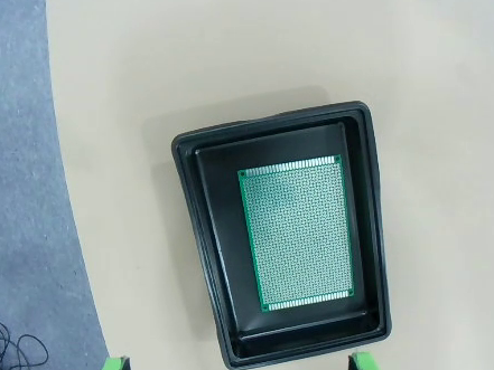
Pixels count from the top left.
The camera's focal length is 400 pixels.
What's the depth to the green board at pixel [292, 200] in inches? 12.0 inches
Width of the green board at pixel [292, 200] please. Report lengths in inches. 3.1 inches
